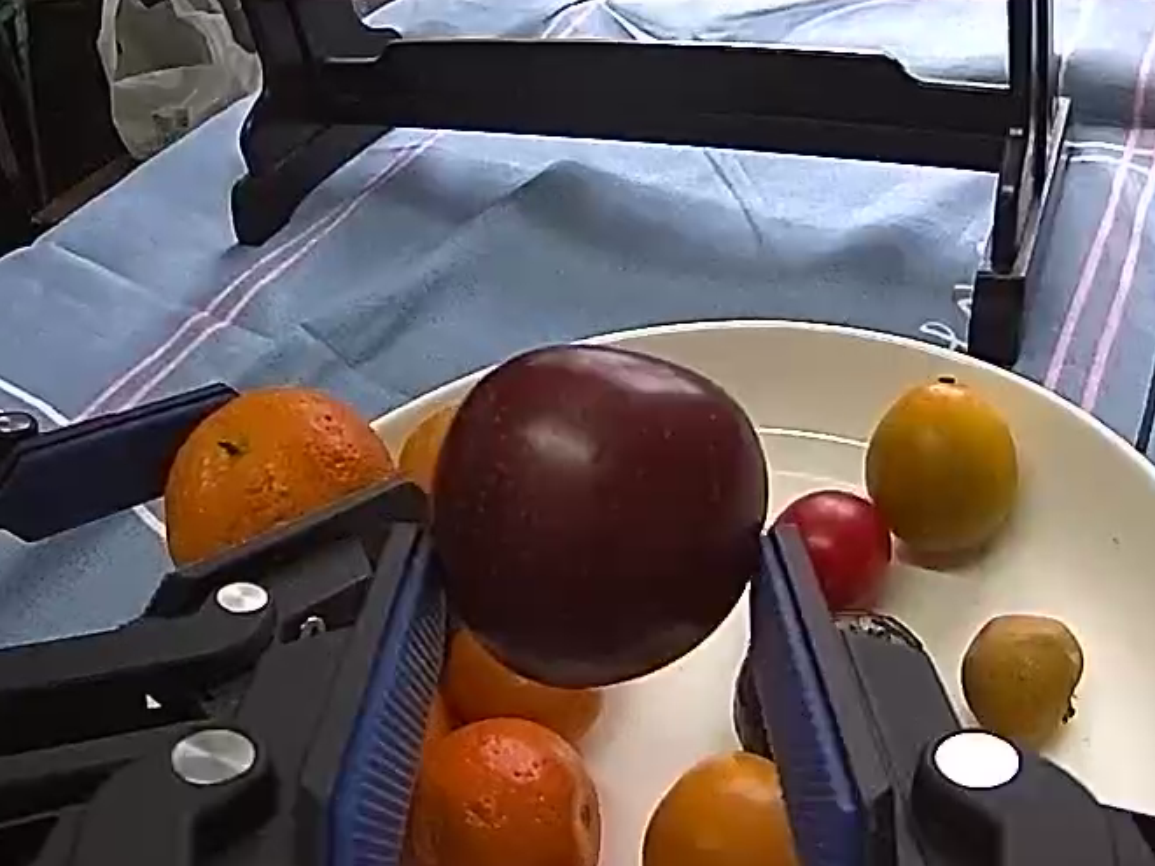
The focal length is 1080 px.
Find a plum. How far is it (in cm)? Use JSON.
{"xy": [601, 513], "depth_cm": 10.7}
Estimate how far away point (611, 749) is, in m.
0.233
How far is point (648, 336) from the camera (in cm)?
31.5
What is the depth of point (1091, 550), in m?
0.237
